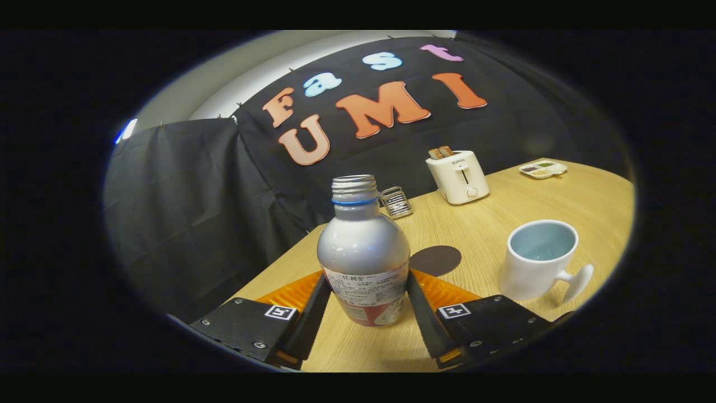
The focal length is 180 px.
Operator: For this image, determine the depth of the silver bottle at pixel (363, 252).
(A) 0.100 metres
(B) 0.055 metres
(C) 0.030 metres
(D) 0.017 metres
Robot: A
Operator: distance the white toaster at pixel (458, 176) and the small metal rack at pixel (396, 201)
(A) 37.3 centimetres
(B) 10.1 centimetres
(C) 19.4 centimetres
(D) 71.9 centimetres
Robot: C
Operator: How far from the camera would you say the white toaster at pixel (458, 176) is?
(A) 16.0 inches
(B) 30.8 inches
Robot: A
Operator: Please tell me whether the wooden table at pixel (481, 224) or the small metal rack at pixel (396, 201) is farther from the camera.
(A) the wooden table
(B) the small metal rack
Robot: B
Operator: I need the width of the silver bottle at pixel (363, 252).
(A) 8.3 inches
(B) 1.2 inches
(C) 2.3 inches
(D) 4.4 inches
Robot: C
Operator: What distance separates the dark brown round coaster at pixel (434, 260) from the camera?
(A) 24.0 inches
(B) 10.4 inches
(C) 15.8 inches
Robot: B
